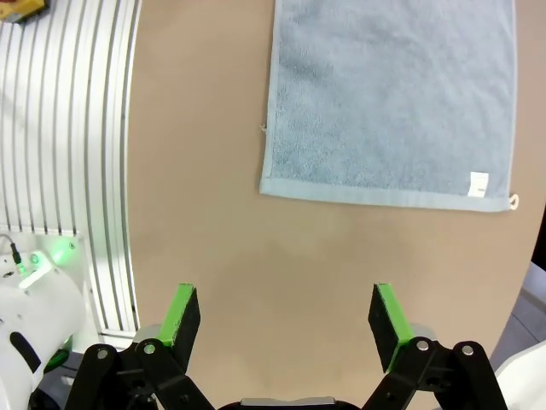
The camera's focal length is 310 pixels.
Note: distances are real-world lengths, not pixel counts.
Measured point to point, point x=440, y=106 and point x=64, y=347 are 0.71 m apart.
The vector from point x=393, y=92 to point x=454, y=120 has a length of 0.09 m.
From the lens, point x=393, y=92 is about 0.29 m away.
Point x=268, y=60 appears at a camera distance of 0.27 m.
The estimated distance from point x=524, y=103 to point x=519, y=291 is 0.32 m.
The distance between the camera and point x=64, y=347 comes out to 0.45 m.
